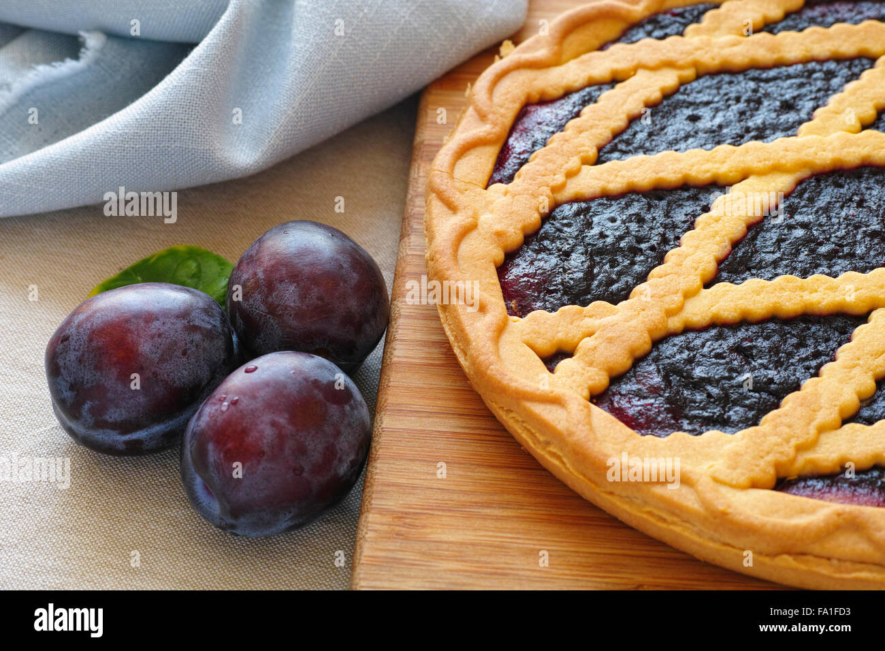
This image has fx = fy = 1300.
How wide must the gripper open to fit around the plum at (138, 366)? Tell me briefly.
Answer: Looks like 0.042 m.
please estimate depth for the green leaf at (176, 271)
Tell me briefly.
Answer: About 0.384 m from the camera.
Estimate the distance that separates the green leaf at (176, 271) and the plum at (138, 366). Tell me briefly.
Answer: Somewhere around 0.055 m.
